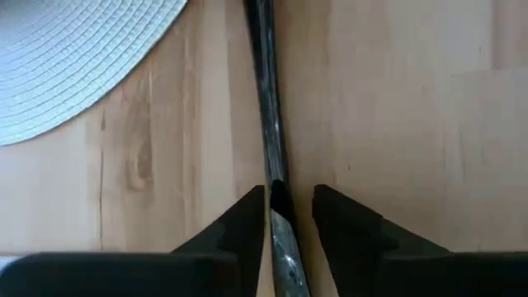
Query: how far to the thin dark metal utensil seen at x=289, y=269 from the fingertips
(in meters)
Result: About 0.031 meters.
